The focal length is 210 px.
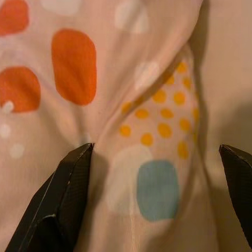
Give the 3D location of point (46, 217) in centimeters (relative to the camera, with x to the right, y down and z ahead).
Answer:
(-2.4, 2.8, 6.7)

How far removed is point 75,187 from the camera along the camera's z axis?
8.3 cm

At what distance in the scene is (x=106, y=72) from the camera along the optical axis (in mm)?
107

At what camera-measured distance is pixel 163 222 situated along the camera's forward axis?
88 millimetres

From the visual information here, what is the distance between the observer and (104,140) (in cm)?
10.1

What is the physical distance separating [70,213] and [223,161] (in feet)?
0.249

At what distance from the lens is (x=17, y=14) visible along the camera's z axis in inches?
4.53

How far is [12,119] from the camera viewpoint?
10.4 cm

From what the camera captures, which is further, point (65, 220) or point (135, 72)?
point (135, 72)

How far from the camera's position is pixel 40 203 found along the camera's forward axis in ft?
0.235

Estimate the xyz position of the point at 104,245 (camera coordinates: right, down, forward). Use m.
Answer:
(-0.008, 0.046, 0.084)

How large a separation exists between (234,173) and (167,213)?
0.035 m

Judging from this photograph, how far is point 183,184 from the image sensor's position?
0.095 metres

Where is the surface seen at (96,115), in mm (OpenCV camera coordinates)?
(-14, -5, 108)

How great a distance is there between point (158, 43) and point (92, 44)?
0.034 m

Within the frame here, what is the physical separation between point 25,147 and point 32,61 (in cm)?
4.4

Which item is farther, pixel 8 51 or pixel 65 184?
pixel 8 51

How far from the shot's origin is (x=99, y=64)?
107mm

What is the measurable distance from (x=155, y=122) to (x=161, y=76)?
0.025 m

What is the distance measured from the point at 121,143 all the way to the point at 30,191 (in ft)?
0.146

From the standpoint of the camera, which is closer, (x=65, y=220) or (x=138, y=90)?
(x=65, y=220)
